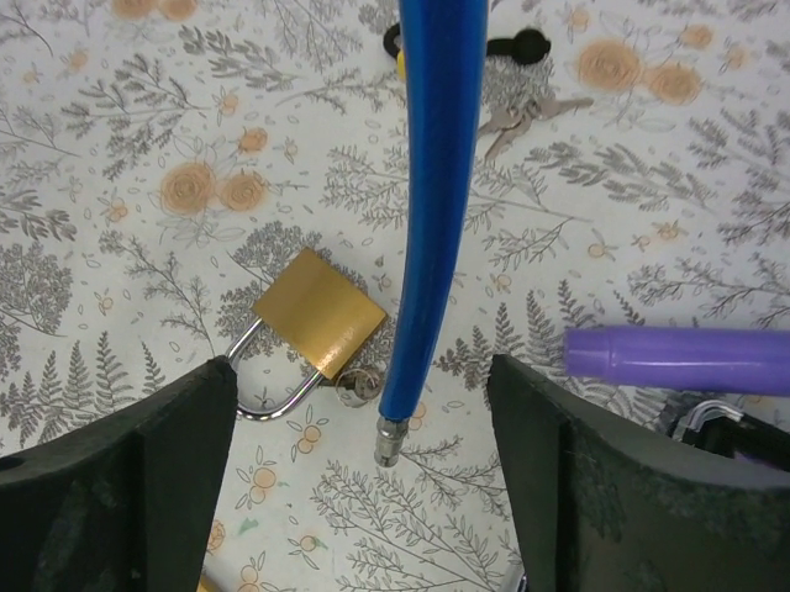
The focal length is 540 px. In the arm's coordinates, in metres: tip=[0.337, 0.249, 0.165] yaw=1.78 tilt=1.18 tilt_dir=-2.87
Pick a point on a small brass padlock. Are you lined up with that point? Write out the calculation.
Small brass padlock: at (317, 311)
Going straight down, the gripper lands at: (410, 418)
Gap right in the image: about -0.051 m
Gap up in the image: about 0.060 m
Image right, in the arm's axes = (cos(yaw), sin(yaw)) = (cos(1.78), sin(1.78)) = (-0.208, 0.978)
Image up, in the arm's axes = (-sin(yaw), cos(yaw)) = (-0.978, -0.208)
Move = gap right * image right + gap up * image up = -0.051 * (-0.208, 0.978) + 0.060 * (-0.978, -0.208) = (-0.048, -0.062) m
New position = tip + move = (0.337, 0.249) + (-0.048, -0.062) = (0.289, 0.187) m
Distance to move = sqrt((-0.048)^2 + (-0.062)^2) = 0.078 m
Lined up (within 0.02 m)? 0.078 >= 0.02, so no
